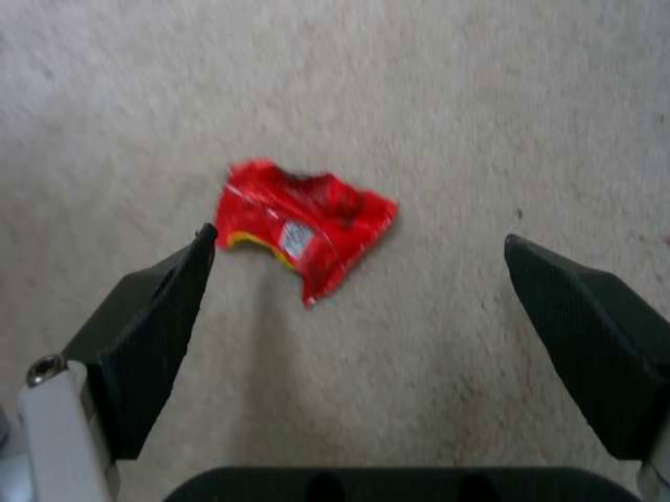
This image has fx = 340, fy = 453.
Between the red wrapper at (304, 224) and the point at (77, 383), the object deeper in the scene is the red wrapper at (304, 224).
